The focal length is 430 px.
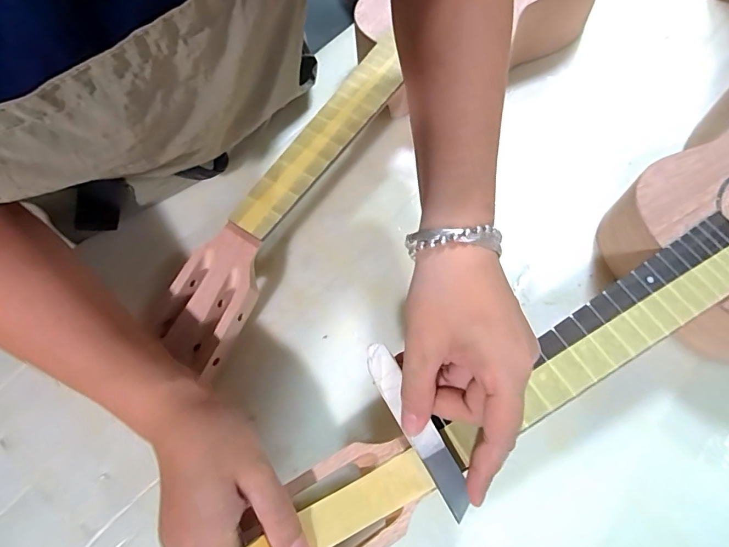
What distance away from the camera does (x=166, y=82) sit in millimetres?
188

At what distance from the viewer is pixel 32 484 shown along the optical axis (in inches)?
12.14

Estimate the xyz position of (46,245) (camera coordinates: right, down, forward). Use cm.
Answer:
(-20.5, -1.8, 27.8)

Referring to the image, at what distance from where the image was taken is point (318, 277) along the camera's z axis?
1.190 ft

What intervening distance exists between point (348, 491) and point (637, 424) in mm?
208

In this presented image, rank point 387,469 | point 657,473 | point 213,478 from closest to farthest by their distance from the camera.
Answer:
point 213,478, point 387,469, point 657,473

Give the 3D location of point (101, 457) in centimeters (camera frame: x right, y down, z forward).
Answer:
(-19.3, 13.5, 31.7)

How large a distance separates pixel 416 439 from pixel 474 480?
0.128 ft

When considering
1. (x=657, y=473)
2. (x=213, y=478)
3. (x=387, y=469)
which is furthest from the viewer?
(x=657, y=473)

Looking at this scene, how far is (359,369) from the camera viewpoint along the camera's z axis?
33.1cm

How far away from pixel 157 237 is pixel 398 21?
0.870 feet

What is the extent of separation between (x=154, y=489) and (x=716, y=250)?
414mm

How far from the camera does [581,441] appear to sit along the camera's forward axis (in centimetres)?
30.1

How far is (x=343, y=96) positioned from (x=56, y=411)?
13.13 inches

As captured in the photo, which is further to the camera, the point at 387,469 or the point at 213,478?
the point at 387,469

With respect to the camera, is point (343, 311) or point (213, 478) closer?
point (213, 478)

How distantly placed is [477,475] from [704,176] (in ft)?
0.875

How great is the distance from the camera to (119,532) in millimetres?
292

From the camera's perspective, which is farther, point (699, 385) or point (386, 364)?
point (699, 385)

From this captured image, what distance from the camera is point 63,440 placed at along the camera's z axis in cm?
32.1

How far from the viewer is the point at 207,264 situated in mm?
327

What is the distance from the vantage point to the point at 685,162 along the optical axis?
0.313 meters

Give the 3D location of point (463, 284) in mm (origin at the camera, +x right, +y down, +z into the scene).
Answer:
(50, 6, 219)
